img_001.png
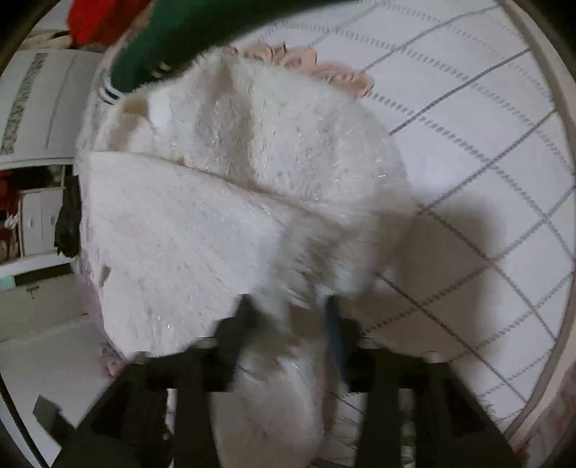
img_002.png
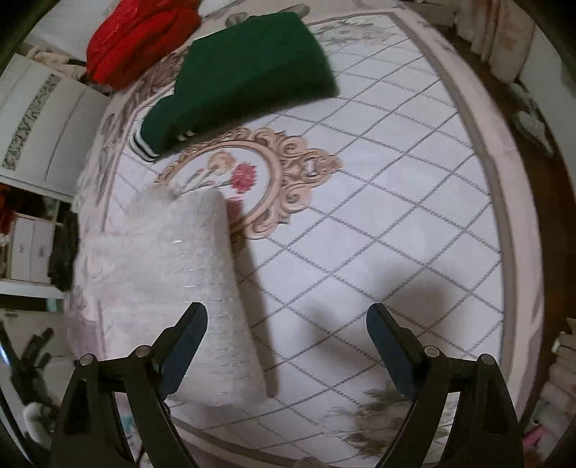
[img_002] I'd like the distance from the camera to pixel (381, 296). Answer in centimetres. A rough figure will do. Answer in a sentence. In camera coordinates, pixel (381, 296) has a depth of 21 cm.
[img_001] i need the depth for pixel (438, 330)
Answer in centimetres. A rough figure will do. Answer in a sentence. The depth of pixel (438, 330) is 17 cm.
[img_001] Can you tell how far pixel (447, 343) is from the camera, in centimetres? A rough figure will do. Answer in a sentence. Relative to the camera, pixel (447, 343) sits at a depth of 16 cm.
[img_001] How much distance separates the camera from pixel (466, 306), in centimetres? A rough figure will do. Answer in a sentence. The distance between the lens and pixel (466, 306) is 16 cm.
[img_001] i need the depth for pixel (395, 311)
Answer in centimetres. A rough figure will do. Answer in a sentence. Pixel (395, 311) has a depth from the camera of 19 cm.
